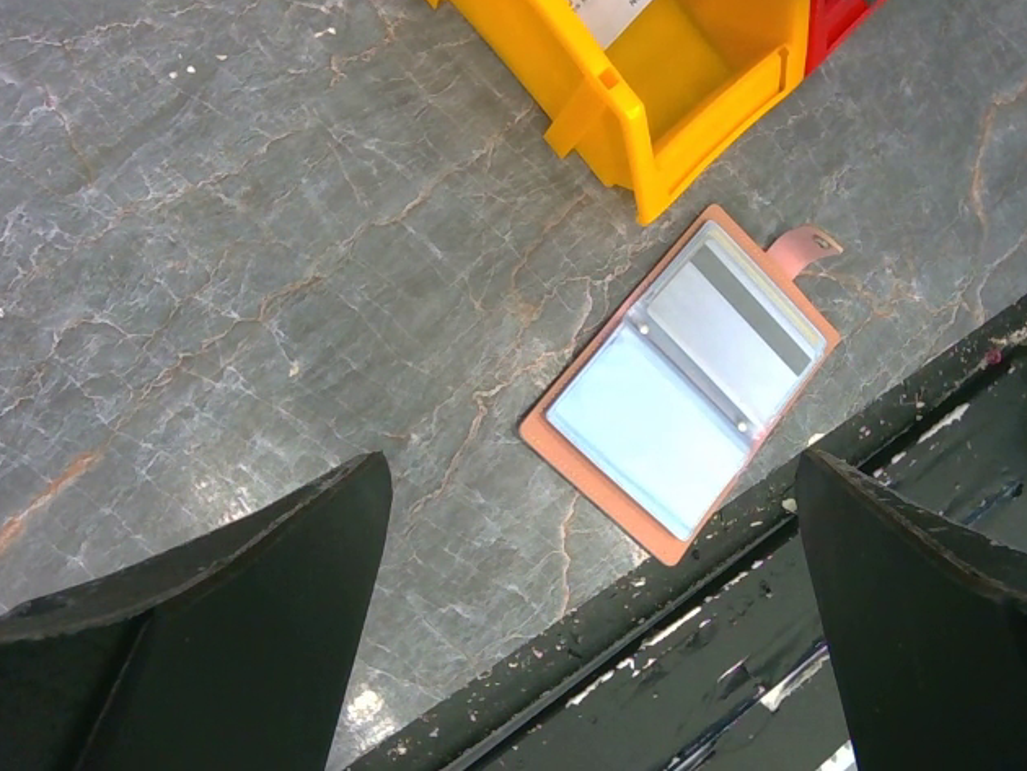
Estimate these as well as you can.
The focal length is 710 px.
Input: Does the holder at (682, 380) surpass 20cm in width?
Output: No
